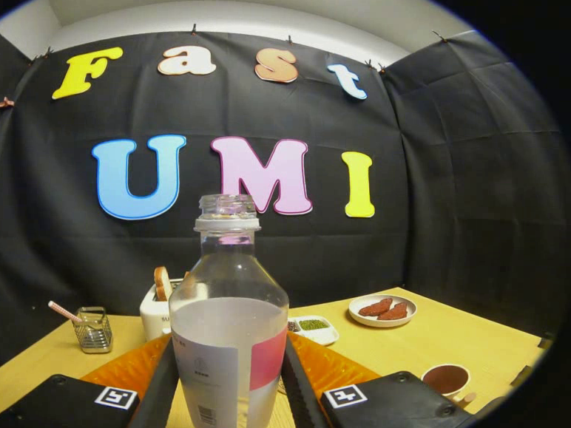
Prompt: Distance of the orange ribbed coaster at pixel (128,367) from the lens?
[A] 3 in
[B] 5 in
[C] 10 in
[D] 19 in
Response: A

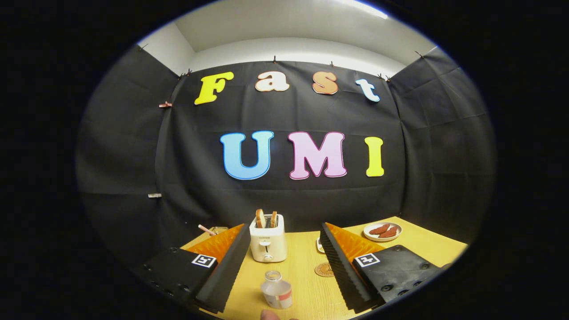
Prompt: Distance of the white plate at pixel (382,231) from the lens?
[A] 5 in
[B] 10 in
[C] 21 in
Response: C

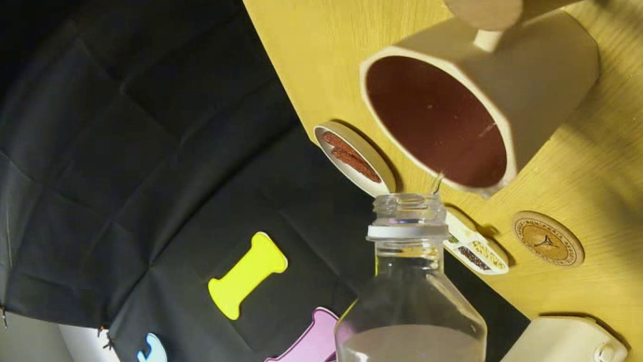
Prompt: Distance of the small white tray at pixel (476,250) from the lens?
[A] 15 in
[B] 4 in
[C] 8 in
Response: A

